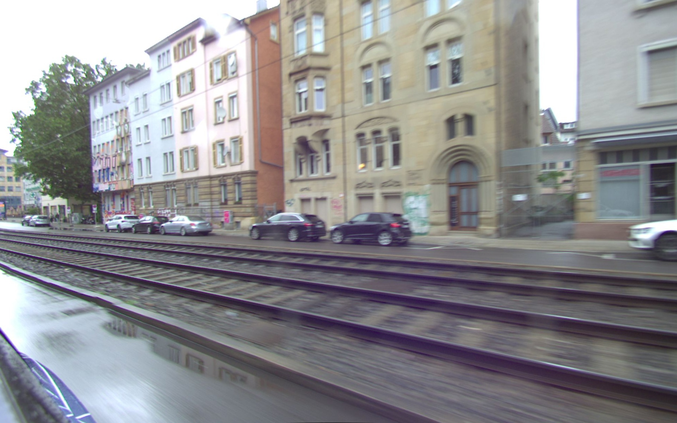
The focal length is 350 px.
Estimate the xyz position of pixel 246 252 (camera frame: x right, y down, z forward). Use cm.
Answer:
(-246, 116, 999)

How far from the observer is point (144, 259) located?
987 centimetres

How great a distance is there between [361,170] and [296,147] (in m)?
5.54

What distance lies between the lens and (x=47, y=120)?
44450 millimetres

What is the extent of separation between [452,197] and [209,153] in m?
20.4

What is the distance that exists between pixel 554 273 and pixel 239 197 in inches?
962

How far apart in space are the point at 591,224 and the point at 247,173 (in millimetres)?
20975

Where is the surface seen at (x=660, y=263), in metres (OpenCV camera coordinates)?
(7.49, 1.18, 8.05)

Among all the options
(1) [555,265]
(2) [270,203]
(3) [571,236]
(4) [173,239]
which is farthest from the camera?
(2) [270,203]

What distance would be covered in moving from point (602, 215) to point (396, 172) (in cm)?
898

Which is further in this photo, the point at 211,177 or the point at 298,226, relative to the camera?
the point at 211,177

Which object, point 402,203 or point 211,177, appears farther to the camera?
point 211,177

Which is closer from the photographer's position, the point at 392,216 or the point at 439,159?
the point at 392,216

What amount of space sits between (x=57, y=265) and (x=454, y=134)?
17.5 m

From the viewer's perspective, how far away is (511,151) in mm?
15599

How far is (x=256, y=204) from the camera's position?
2656cm

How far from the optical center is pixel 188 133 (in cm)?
3081

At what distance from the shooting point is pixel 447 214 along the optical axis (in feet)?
57.3

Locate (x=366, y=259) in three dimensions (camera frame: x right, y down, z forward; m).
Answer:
(0.87, 1.25, 9.16)

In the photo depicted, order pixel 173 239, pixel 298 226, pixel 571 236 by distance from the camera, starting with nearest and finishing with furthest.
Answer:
pixel 571 236, pixel 173 239, pixel 298 226

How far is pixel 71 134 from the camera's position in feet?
157

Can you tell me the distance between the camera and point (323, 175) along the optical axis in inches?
854

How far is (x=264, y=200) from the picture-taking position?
27381 mm
